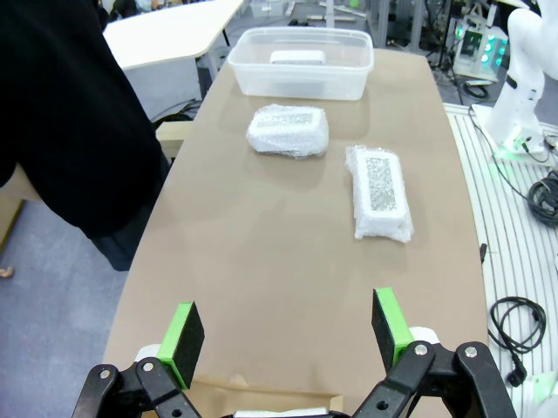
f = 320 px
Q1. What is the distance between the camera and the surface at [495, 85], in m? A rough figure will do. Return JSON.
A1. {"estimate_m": 2.19}

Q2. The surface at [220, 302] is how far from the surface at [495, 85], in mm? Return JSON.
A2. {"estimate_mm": 2912}

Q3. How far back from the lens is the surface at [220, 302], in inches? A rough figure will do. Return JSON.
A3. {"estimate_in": 18}

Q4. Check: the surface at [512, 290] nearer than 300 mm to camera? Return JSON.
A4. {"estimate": false}

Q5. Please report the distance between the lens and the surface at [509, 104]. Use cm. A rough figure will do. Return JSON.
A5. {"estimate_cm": 67}

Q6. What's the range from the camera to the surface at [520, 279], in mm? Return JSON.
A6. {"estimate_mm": 559}

